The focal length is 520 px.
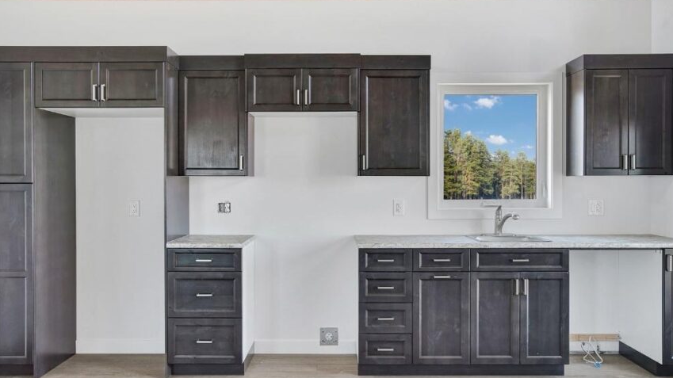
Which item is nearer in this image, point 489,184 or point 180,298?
point 180,298

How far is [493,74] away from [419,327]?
76.7 inches

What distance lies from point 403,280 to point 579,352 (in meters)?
1.60

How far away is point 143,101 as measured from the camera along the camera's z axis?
3.33 m

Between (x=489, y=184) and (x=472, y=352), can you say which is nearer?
(x=472, y=352)

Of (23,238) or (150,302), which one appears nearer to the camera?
(23,238)

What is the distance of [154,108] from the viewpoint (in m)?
3.35

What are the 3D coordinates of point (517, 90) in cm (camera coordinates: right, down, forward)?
(137, -75, 396)

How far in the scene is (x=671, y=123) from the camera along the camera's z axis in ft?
11.8

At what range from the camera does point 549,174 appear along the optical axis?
3.94m

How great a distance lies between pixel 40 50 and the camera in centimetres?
329

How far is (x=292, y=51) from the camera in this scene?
3.89m

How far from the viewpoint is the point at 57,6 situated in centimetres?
387

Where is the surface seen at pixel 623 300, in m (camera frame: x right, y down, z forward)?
(2.11, 0.82, 3.84)

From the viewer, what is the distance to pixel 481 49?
3.91m

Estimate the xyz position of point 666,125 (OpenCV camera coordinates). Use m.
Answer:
(2.25, -0.43, 3.58)

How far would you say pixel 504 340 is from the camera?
11.1ft

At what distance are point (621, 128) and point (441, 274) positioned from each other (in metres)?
1.62

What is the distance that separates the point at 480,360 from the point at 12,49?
3.62m

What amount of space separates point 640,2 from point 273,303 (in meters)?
3.57

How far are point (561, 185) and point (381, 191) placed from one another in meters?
1.35
